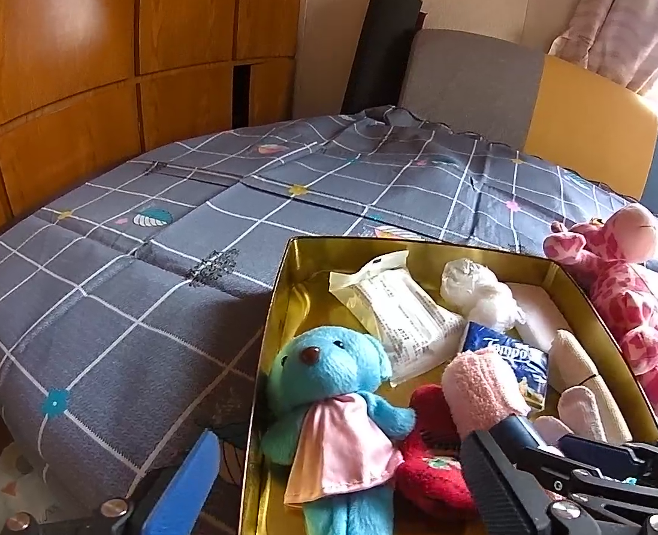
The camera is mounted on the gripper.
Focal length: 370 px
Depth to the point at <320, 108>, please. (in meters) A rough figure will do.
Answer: It's 1.36 m away.
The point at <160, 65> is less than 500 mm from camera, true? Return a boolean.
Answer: false
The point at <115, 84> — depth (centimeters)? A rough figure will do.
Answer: I'd estimate 67 cm.
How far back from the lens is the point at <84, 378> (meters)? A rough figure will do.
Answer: Somewhere near 0.24 m.
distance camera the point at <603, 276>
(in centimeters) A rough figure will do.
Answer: It's roughly 32 cm from the lens.
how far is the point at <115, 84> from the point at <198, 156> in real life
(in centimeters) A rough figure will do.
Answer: 32 cm
